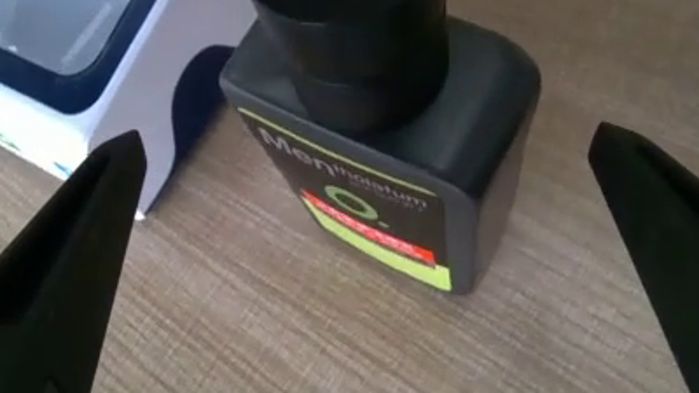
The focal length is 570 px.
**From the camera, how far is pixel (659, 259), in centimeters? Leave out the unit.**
9.9

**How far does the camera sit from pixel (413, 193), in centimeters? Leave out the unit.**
12.1

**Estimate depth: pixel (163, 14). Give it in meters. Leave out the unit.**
0.183

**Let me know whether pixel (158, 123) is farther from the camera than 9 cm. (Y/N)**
Y

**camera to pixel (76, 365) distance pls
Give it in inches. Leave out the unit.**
3.3

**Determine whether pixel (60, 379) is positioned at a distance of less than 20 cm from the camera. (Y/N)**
Y

